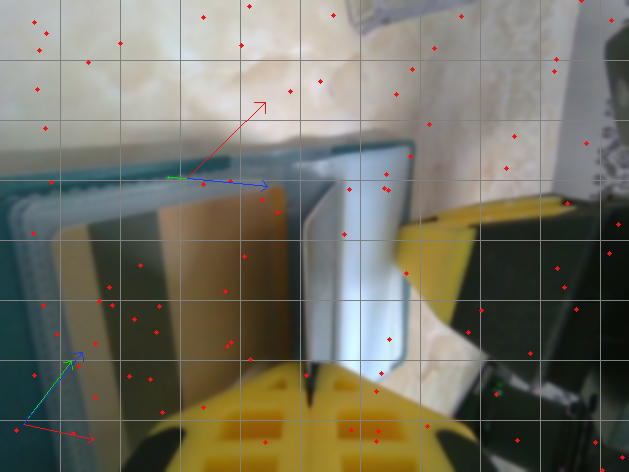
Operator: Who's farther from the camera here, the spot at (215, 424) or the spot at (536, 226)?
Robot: Looks like the spot at (536, 226).
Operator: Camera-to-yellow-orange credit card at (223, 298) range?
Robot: The depth is 3.8 in.
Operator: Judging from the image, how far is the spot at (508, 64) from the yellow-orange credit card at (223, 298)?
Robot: That's roughly 10.4 in.
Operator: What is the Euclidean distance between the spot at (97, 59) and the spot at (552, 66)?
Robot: approx 16.8 in
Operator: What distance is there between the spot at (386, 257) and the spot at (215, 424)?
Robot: roughly 4.1 in
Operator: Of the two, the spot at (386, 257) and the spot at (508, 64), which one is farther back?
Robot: The spot at (508, 64) is the more distant one.
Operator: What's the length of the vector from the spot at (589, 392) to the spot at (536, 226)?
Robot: About 2.3 in.
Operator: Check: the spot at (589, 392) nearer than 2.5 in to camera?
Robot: no
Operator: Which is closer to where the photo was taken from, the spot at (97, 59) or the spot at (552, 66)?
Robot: The spot at (97, 59), it seems.
